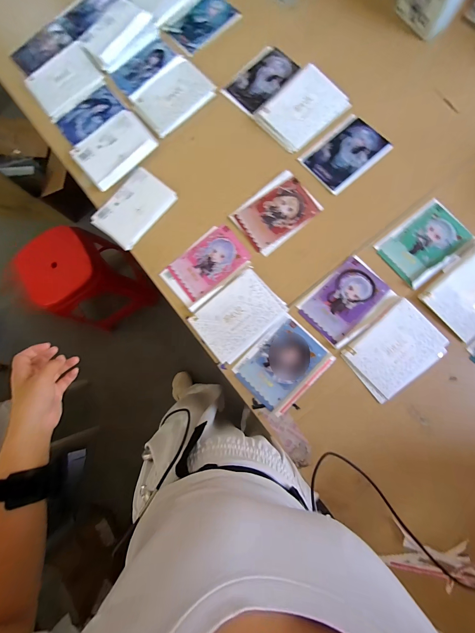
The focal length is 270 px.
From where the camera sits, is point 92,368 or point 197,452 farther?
point 92,368

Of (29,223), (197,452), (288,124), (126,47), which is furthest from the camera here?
(29,223)

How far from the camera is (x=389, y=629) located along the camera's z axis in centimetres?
18.0

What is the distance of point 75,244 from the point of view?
95.8 cm

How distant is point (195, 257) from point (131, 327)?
3.128 ft

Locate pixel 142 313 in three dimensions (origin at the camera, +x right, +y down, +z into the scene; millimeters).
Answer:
(-518, -14, 1448)

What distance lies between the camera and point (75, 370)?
41.9cm

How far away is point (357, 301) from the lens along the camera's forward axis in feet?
1.890

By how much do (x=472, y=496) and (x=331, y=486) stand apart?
291 millimetres

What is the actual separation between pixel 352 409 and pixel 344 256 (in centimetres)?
33.1

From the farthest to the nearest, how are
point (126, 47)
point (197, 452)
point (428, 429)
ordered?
1. point (126, 47)
2. point (428, 429)
3. point (197, 452)

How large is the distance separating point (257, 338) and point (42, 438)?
0.393m

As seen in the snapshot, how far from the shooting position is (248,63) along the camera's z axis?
2.268ft

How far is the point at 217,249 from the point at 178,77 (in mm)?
475

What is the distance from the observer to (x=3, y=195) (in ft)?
4.717

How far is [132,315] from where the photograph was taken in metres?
1.418

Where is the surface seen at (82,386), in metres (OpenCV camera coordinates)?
(-0.756, 0.339, 1.291)

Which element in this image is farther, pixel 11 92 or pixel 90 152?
pixel 11 92

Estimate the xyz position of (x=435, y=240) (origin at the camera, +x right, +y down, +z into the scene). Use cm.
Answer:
(43.1, -16.6, 57.6)

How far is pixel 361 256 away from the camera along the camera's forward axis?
23.32 inches

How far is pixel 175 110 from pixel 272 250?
0.448 meters

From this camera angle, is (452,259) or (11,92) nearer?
(452,259)

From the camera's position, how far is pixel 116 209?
2.138ft
